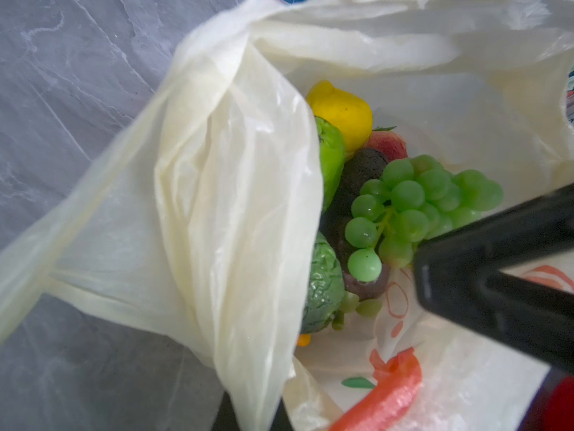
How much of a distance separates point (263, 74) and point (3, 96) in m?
0.194

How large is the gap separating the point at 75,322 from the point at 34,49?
18.6cm

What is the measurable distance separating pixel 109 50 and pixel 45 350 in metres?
0.211

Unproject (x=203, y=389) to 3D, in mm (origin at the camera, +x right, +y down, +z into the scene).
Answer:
(-48, 92, 130)

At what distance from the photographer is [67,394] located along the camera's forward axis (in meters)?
0.100

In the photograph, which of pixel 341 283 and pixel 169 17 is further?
pixel 169 17

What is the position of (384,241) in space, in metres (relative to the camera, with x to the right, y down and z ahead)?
(0.058, 0.015, 0.158)

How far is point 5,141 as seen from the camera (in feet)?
0.405

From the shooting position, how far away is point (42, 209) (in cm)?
12.1

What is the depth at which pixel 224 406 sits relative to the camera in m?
0.061

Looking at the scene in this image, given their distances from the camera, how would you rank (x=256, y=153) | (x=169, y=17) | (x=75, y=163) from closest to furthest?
(x=256, y=153) → (x=75, y=163) → (x=169, y=17)

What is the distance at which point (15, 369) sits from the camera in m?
0.094

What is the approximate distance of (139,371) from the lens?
0.118 meters

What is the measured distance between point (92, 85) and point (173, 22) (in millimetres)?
122

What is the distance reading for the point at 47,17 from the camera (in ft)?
0.550

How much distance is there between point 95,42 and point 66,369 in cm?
22.5

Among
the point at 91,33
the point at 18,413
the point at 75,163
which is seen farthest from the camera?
the point at 91,33

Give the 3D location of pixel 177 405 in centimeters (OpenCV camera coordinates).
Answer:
(-5.9, 9.5, 12.1)

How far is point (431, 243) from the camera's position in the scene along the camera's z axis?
0.071 meters

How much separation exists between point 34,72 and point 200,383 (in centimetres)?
22.3

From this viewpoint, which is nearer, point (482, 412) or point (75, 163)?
point (482, 412)

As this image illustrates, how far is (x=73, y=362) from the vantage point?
105 millimetres
